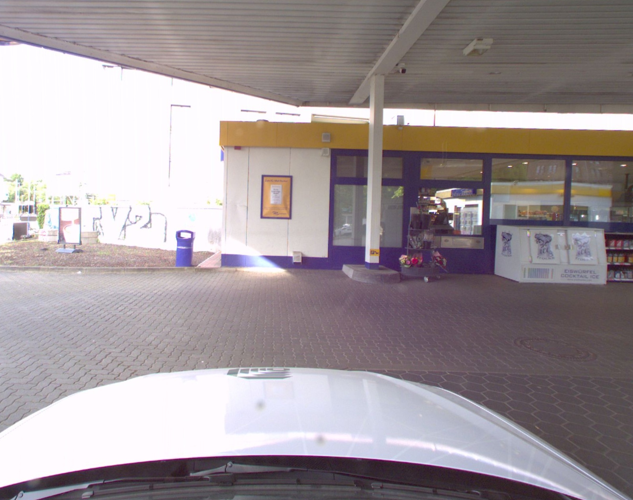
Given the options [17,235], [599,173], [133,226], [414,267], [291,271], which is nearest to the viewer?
[414,267]

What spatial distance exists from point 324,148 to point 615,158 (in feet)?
22.6

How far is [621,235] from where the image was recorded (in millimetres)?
10384

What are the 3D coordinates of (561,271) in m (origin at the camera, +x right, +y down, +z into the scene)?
(5.14, 0.41, 9.30)

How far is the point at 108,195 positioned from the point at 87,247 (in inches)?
896

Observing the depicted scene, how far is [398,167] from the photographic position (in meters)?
9.69

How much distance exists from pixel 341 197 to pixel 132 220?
428 inches

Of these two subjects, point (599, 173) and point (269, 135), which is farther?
point (599, 173)

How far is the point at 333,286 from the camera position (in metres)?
7.78

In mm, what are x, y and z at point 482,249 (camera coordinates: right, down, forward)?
(3871, -51, 10049)

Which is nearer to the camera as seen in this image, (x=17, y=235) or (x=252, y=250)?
(x=252, y=250)

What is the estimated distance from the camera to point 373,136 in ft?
28.0

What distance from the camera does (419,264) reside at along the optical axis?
8673 millimetres

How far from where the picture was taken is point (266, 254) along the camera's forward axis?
934 cm

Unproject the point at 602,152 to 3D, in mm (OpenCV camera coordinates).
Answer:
(6573, -2316, 10138)

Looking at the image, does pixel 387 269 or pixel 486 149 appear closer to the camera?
pixel 387 269

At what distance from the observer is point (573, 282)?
9351 mm

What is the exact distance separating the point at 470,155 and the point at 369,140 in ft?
8.82

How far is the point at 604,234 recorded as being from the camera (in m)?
10.3

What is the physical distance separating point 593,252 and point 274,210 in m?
6.93

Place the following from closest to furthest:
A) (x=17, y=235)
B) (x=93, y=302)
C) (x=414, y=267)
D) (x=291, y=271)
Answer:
1. (x=93, y=302)
2. (x=414, y=267)
3. (x=291, y=271)
4. (x=17, y=235)

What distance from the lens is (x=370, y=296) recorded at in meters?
7.07

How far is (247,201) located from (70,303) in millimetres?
4502
